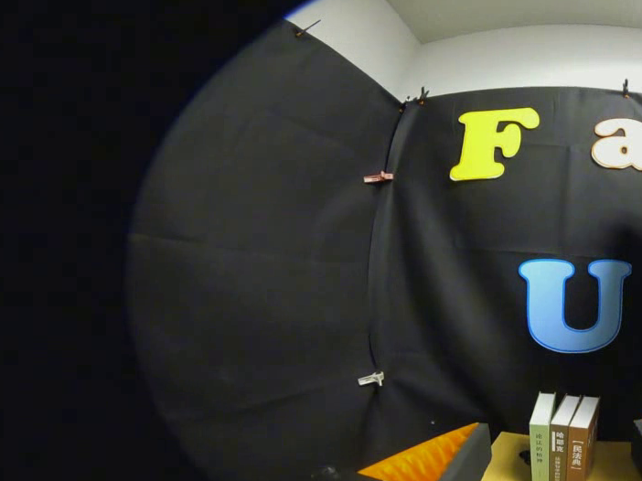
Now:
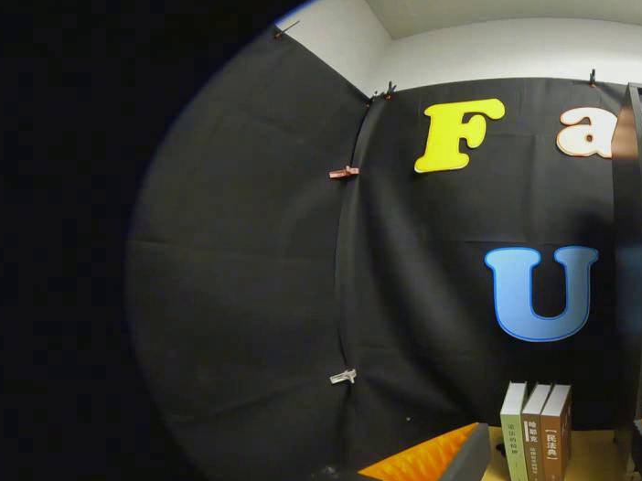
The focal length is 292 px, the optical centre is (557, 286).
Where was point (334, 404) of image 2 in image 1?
[360, 406]
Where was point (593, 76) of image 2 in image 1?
[625, 86]
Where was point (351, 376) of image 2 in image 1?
[379, 378]
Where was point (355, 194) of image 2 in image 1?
[389, 199]
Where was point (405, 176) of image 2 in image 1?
[440, 184]
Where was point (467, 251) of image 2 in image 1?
[502, 260]
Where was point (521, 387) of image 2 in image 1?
[550, 397]
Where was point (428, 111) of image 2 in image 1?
[462, 118]
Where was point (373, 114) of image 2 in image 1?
[406, 120]
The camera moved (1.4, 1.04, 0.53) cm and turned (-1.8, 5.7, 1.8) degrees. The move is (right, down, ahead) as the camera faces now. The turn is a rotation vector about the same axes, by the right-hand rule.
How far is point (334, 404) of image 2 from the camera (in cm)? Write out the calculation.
In image 1: (360, 406)
Lens distortion: too large to triangulate
Depth ≈ 62.6 cm
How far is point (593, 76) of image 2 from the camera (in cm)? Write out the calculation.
In image 1: (625, 86)
Lens distortion: too large to triangulate
Depth ≈ 81.3 cm
